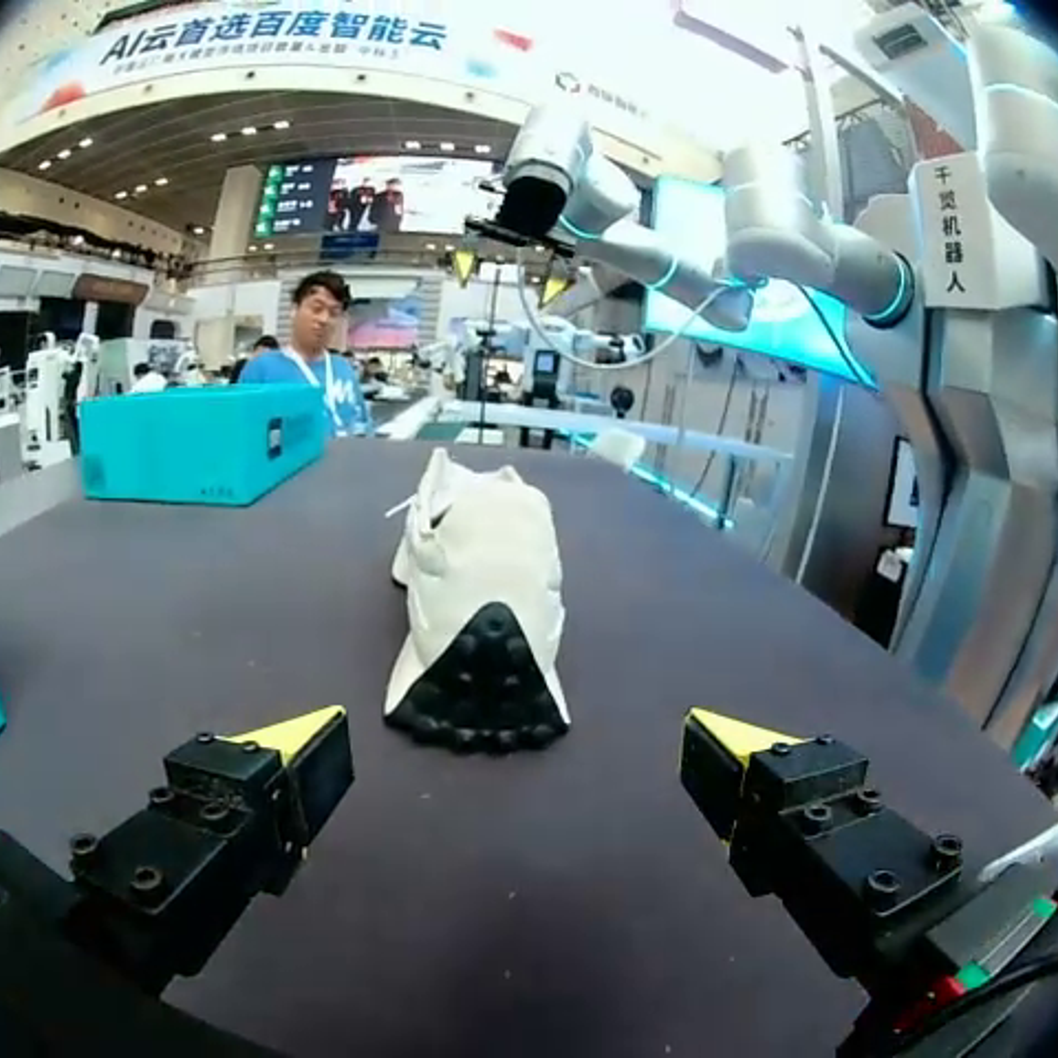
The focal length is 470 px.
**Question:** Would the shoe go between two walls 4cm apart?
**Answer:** no

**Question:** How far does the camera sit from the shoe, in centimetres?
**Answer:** about 19cm

